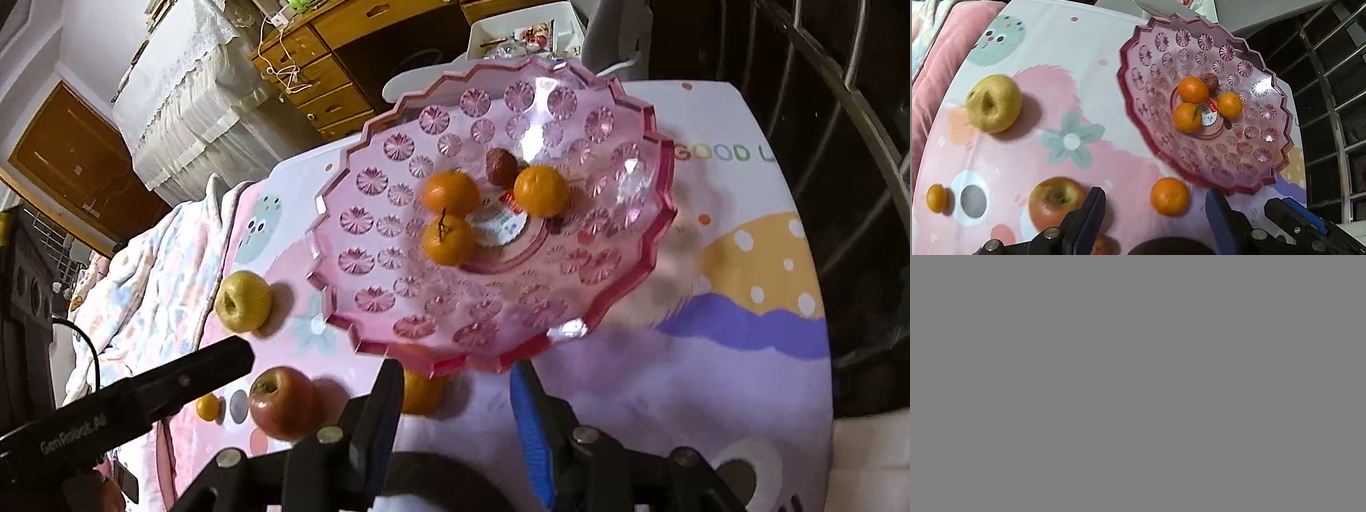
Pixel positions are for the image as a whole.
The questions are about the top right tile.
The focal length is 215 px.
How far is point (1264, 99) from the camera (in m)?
0.321
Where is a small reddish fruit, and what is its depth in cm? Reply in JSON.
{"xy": [1103, 248], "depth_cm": 19.3}
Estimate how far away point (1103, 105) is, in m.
0.274
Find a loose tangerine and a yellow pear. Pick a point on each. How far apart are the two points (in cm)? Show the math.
Loose tangerine: pixel (1170, 196), depth ≈ 22.6 cm
Yellow pear: pixel (994, 103), depth ≈ 18.3 cm
Difference in the image plane ≈ 21.4 cm
Depth difference = 22.6 - 18.3 = 4.3 cm
Straight-line distance = sqrt(difference in the image plane^2 + depth difference^2) = sqrt(21.4^2 + 4.3^2) = 21.8 cm
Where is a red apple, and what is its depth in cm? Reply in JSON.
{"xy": [1055, 204], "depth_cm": 16.8}
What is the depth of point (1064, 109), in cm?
25.5
